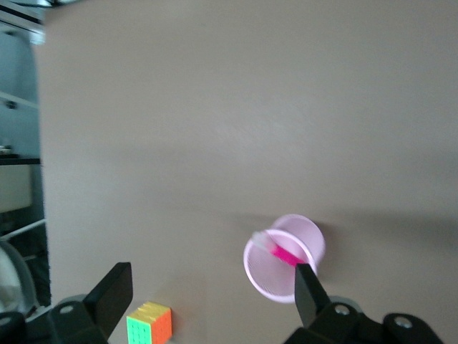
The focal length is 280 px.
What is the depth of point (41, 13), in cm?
64.2
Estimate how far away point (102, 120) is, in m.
0.586
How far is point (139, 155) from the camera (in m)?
0.549
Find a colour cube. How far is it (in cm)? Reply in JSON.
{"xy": [149, 323], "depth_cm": 50.7}
